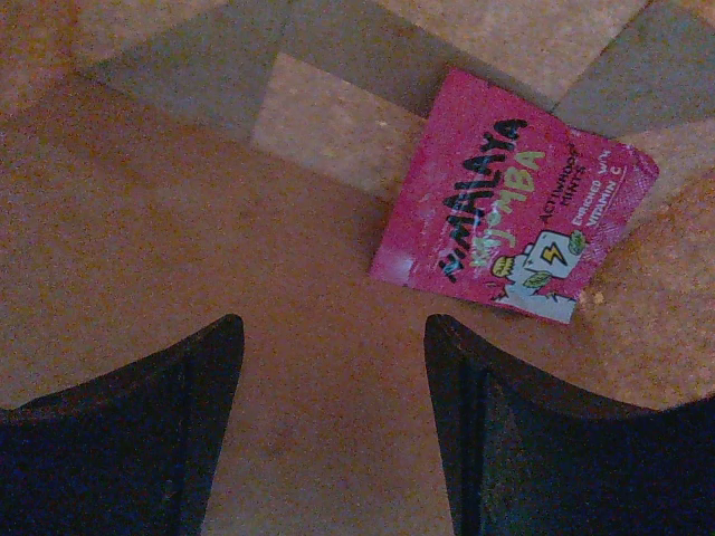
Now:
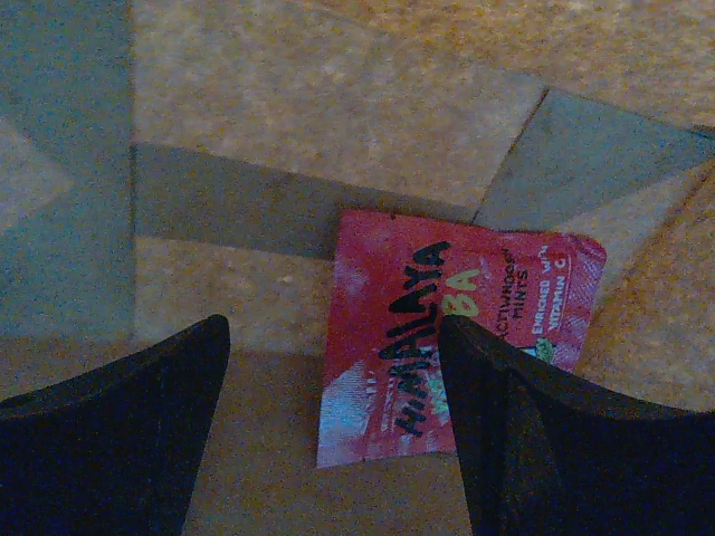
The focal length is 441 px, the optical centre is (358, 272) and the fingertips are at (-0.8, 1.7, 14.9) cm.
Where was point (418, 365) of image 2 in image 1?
[470, 221]
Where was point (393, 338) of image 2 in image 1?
[458, 191]
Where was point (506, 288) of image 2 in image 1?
[563, 177]
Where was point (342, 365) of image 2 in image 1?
[409, 204]
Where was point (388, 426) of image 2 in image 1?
[431, 264]
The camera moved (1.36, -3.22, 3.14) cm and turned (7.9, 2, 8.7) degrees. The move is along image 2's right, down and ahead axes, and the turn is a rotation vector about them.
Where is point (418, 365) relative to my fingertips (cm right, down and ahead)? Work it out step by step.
In image 1: (470, 221)
Lens distortion: small
With the camera's turn undone = (470, 221) rotated by (-7.9, -2, -8.7) degrees = (449, 267)
Shift in y = 267 - 365 = -98 px
Pixels from centre = 267 - 272 = -5 px
Depth = (focal length * move down - pixels from centre * move ahead) / shift = (441 * (-3.22) - (-5) * 3.14) / (-98) = (-1420.02 - (-15.7)) / (-98) = -1404.32 / (-98) = 14.3 cm
Right of the camera = (x - centre x) * depth / focal length = (418 - 358) * 14.3 / 441 = 1.9 cm
Down from the camera = (y - centre y) * depth / focal length = (365 - 272) * 14.3 / 441 = 3.0 cm
Offset = (right, down, depth) - fingertips = (1.9, 3.0, 14.3) - (-0.8, 1.7, 14.9) = (2.7, 1.3, -0.6) cm
Is that point where the fingertips would close? maybe
